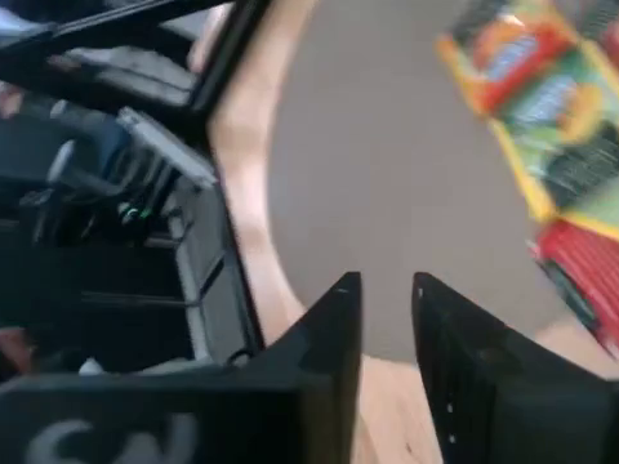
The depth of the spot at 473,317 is 7.9 centimetres.
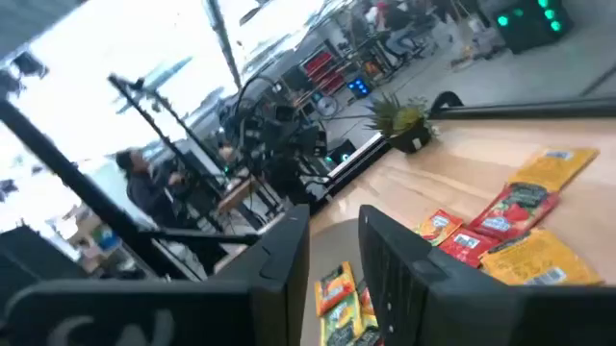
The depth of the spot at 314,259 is 58.2 centimetres.
